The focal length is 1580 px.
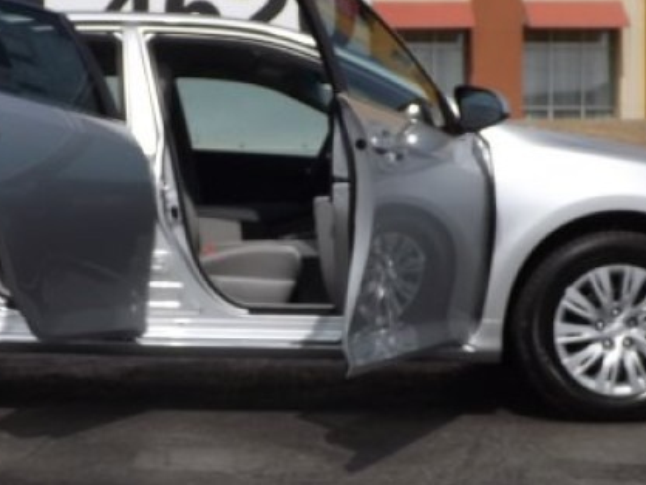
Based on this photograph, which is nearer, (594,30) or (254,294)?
(254,294)

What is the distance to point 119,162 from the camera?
6.06 m

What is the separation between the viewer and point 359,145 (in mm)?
5540

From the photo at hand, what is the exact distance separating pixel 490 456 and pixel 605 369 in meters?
0.80

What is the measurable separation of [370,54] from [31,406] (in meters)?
2.07

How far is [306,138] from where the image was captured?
750 cm

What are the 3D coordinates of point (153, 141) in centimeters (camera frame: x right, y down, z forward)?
(-67, -40, 625)

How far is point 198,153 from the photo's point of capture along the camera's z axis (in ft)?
25.1

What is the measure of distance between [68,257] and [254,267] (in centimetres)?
101

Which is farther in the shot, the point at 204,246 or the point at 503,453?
the point at 204,246

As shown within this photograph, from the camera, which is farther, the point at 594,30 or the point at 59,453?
the point at 594,30

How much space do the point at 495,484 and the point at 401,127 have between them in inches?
55.2

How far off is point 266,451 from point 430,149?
1.28m

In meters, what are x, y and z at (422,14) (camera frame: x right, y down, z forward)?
(2.32, -5.35, 37.42)

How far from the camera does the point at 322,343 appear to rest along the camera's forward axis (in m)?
6.13

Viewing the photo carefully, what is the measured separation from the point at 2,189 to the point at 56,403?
139cm

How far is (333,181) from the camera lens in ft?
22.1

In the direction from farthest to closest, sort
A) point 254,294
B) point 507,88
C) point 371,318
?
point 507,88 > point 254,294 > point 371,318

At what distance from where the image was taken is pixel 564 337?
622cm

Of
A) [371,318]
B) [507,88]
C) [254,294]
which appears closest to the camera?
[371,318]

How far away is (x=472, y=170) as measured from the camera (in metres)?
6.13

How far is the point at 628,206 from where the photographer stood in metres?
6.20

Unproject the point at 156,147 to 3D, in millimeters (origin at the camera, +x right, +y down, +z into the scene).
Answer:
(-656, -376, 6231)
